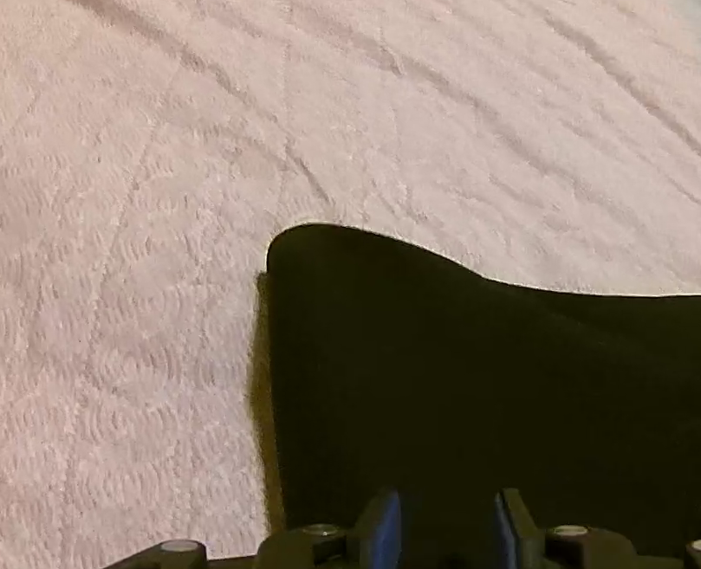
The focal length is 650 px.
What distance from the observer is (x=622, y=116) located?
0.505m

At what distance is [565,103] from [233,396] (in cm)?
37.0

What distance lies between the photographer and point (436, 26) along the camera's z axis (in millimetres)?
468

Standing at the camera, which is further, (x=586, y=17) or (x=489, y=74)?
(x=586, y=17)

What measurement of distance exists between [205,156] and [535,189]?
0.208m

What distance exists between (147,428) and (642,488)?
0.205 metres

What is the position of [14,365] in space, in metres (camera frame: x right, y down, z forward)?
(-0.124, 0.026, 0.212)

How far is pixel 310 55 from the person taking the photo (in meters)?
0.389

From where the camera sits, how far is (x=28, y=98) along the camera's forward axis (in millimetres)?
292

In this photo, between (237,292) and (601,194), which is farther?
(601,194)

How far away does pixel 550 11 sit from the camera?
557 millimetres

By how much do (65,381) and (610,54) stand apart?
0.547 m

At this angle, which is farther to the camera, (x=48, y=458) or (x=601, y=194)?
(x=601, y=194)

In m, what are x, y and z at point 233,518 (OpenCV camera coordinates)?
(-0.041, 0.077, 0.206)

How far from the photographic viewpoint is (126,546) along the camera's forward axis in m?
0.187

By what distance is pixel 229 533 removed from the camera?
0.201 m

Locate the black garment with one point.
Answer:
(553, 398)

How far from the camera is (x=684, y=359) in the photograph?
314mm
